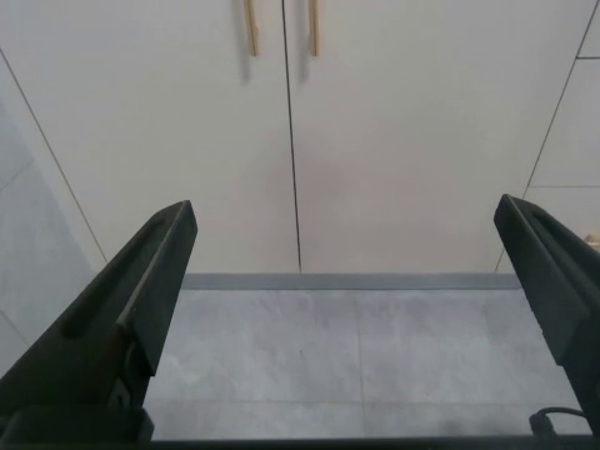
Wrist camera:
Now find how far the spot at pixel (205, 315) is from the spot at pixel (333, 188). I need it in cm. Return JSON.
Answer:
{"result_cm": 44.8}
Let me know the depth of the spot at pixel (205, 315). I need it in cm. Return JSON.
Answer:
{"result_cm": 94.7}
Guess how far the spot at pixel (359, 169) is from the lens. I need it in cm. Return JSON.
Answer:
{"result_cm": 69.4}
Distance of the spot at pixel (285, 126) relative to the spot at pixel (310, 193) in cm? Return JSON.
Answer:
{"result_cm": 13.5}
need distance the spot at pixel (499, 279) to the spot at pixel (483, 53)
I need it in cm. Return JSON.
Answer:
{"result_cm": 56.2}
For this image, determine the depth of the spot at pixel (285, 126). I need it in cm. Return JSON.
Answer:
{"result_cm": 64.8}
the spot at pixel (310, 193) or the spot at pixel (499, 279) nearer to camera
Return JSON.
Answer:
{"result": "spot at pixel (310, 193)"}
